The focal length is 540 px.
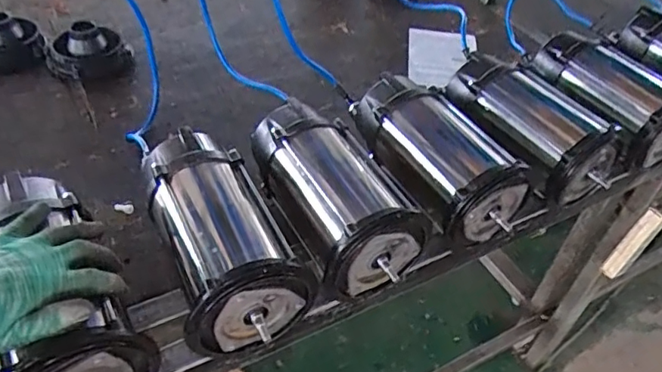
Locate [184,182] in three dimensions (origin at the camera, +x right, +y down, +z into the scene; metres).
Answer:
(-0.174, -0.004, 0.645)

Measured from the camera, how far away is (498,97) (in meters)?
0.82

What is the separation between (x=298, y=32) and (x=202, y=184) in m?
0.64

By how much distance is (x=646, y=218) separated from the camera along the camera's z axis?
1.05 m

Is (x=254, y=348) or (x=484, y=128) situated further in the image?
(x=484, y=128)

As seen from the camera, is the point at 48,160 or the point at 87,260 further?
the point at 48,160

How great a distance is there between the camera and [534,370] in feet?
4.88

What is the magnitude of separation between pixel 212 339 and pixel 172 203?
18.3cm

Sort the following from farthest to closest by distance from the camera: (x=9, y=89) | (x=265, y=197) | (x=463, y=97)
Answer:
(x=9, y=89)
(x=463, y=97)
(x=265, y=197)

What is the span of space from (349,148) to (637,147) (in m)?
0.44

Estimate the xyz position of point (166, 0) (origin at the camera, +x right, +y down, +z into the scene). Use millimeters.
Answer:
(-357, -404, 1186)

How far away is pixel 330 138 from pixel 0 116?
605mm

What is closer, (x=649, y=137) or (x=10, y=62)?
(x=649, y=137)

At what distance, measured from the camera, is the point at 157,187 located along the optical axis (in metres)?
0.64

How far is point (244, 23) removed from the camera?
113.9 cm

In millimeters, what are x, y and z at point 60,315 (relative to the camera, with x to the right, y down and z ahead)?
(-230, 111, 464)

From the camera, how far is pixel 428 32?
43.97 inches

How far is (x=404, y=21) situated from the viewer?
113.6cm

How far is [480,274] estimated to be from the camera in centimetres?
163.5

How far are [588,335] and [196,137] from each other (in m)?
1.42

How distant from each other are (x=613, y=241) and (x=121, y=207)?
95.0cm

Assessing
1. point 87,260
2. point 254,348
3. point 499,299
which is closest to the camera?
point 87,260

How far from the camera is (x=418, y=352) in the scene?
60.62 inches
